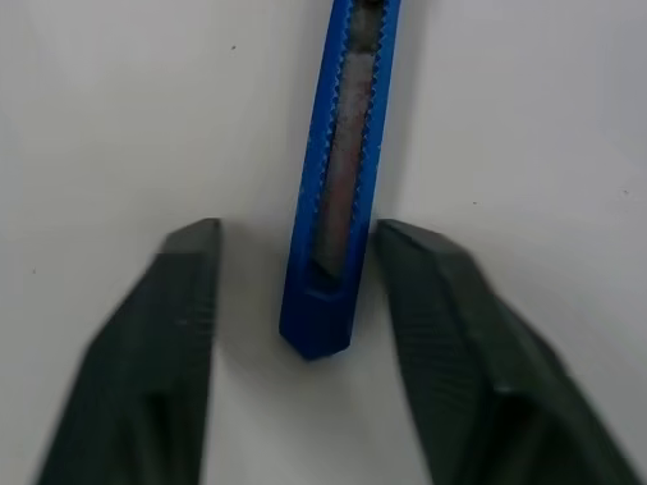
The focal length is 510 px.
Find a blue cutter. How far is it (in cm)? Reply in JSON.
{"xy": [335, 201], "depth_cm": 9.7}
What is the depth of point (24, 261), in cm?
10.6
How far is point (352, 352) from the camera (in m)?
0.095
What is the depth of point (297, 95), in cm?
10.5
